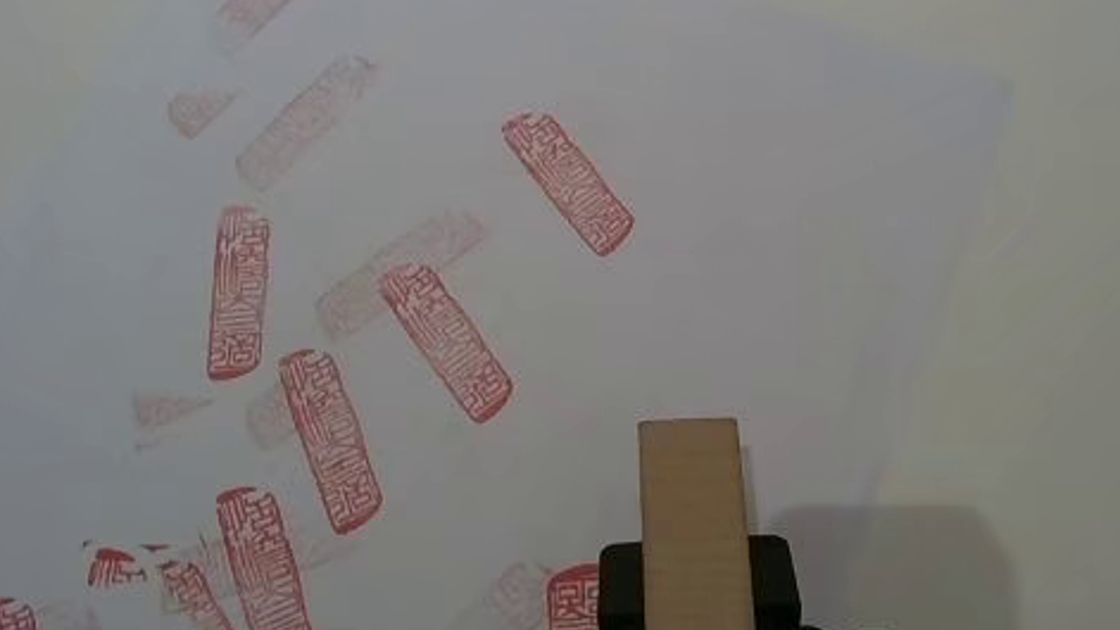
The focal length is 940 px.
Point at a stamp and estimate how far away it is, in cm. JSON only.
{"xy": [431, 317], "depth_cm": 20.9}
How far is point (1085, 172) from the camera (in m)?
0.216
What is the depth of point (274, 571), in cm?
19.3
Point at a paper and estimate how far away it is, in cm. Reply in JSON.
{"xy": [431, 198], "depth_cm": 21.8}
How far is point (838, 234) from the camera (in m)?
0.213
